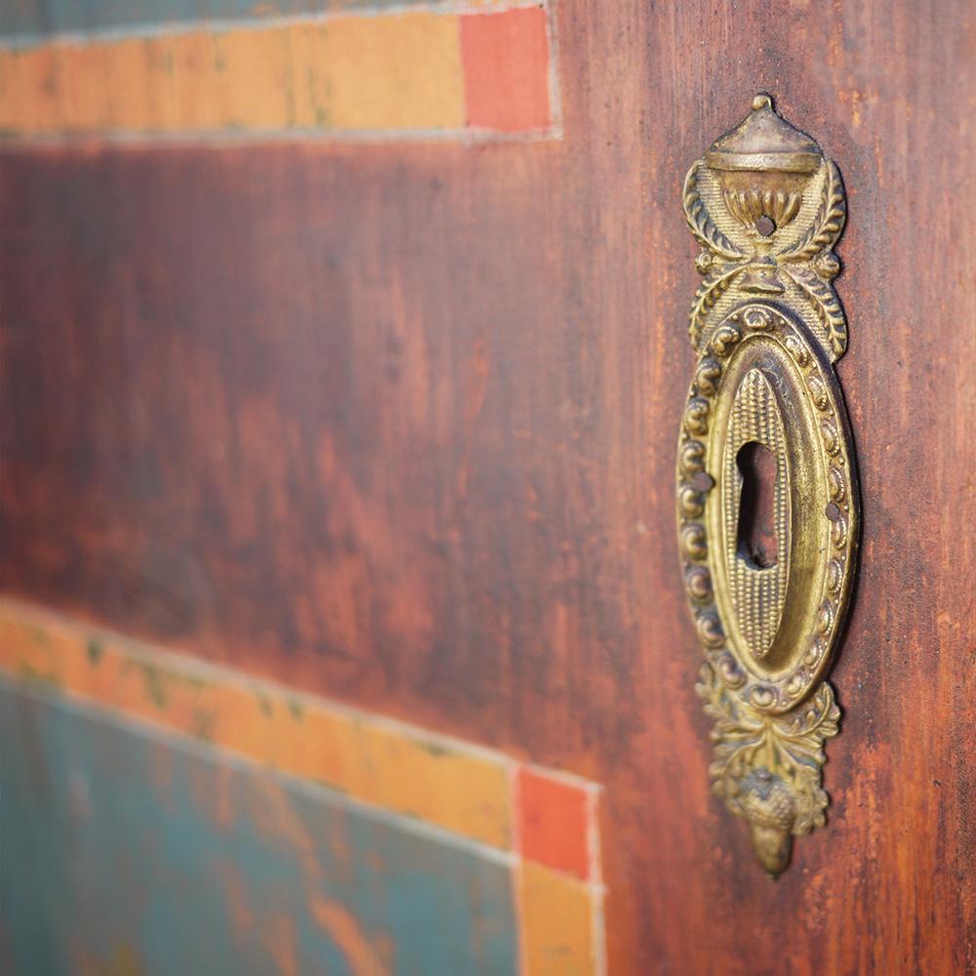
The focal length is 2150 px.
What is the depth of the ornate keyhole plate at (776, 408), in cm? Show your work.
Edges: (766, 93), (766, 870)
Real span ≈ 10.3 cm
Span in pixels = 870 − 93 = 777 px
Depth = focal length × real span / span in pixels = 2150 × 10.3 / 777 = 28.5 cm
